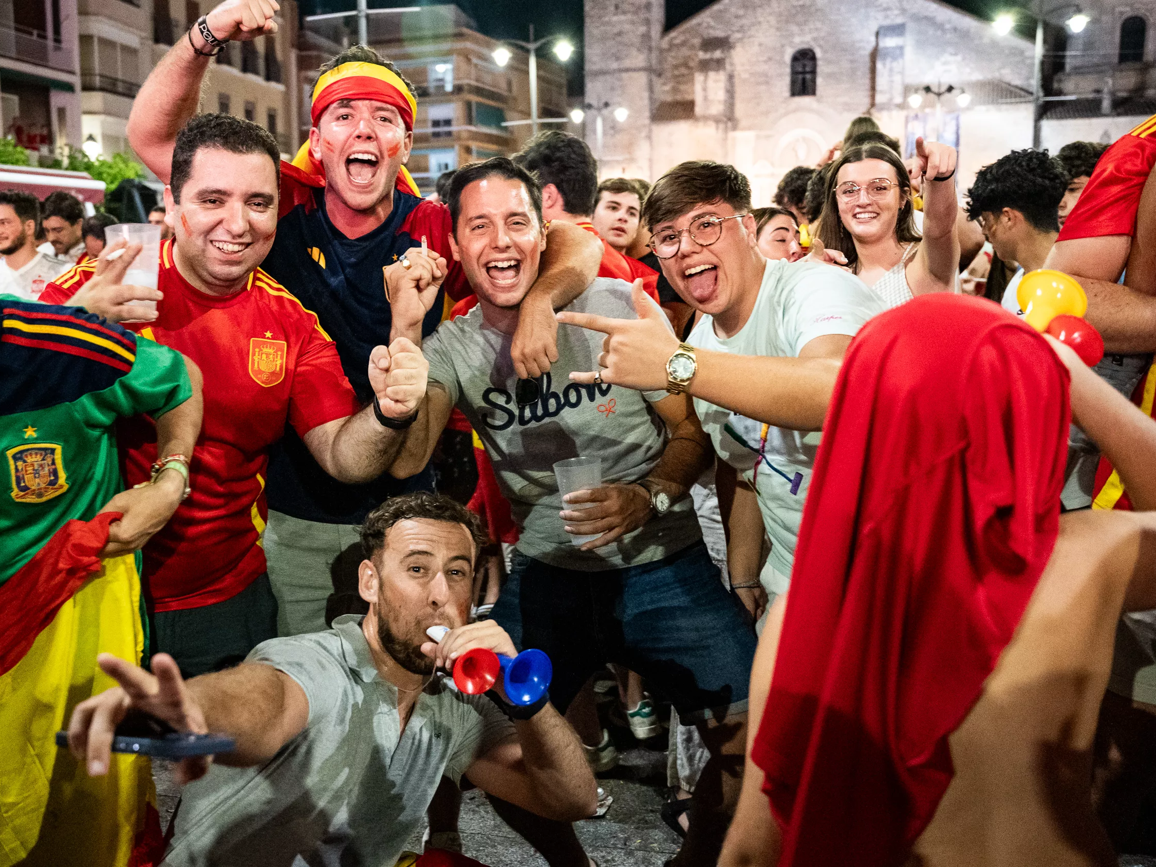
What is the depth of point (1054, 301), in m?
1.838
